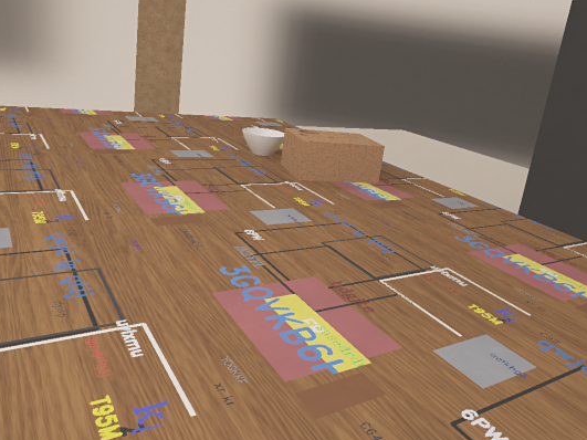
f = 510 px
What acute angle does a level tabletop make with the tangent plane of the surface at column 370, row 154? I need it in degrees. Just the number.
90
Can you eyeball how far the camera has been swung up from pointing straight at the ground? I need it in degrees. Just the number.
71
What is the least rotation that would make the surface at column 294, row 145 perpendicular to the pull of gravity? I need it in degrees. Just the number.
90
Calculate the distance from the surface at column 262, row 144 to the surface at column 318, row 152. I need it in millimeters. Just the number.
184
